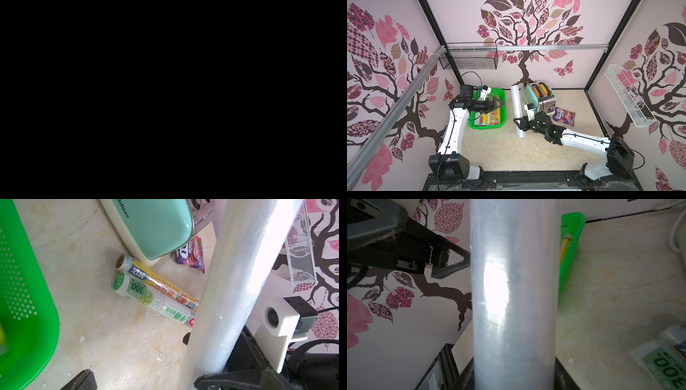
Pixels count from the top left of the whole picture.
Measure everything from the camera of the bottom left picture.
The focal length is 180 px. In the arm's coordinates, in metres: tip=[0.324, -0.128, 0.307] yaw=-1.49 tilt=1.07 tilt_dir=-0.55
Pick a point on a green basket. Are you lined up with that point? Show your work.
Green basket: at (10, 270)
Going straight down, the gripper lands at: (42, 356)
Gap right in the image ≈ -0.067 m
Gap up in the image ≈ 0.101 m
Image right, in the arm's axes = (cos(yaw), sin(yaw)) = (cos(-1.49), sin(-1.49)) = (0.081, -0.997)
Image up, in the arm's axes = (-sin(yaw), cos(yaw)) = (0.997, 0.081)
Move = gap right × image right + gap up × image up = -0.067 × (0.081, -0.997) + 0.101 × (0.997, 0.081) = (0.095, 0.075) m
Goal = tip + move = (0.324, -0.128) + (0.095, 0.075) = (0.419, -0.053) m
Distance to move = √(0.095² + 0.075²) = 0.121 m
Lined up (within 0.02 m)? 0.121 ≥ 0.02, so no
